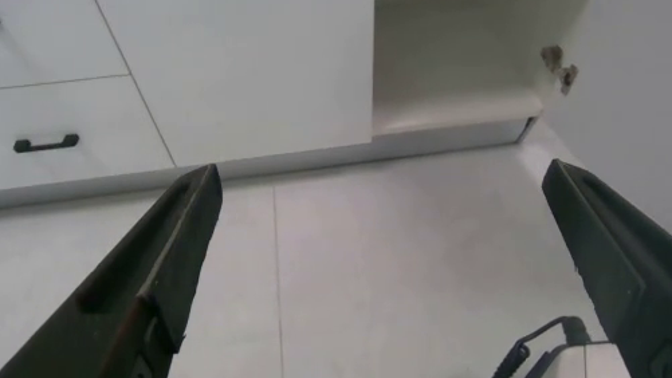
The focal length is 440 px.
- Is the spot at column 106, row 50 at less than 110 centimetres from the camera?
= yes
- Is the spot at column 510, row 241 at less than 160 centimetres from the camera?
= yes
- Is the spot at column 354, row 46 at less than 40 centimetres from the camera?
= no
